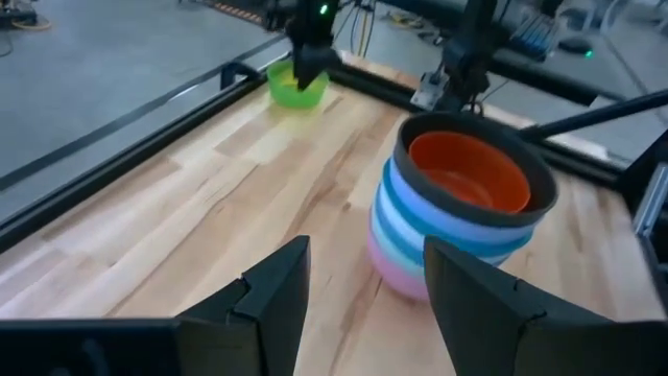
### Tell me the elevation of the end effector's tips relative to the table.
I'd estimate 25.4 cm.

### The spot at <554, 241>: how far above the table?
It's 0.0 cm up.

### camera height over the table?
The camera is at 34.0 cm.

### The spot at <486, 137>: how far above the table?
It's 16.5 cm up.

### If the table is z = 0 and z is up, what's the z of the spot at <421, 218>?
It's 13.9 cm up.

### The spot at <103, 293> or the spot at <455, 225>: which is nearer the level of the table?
It's the spot at <103, 293>.

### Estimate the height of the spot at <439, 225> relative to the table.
Its height is 14.3 cm.

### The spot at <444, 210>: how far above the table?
Its height is 15.9 cm.

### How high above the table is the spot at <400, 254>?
It's 8.7 cm up.

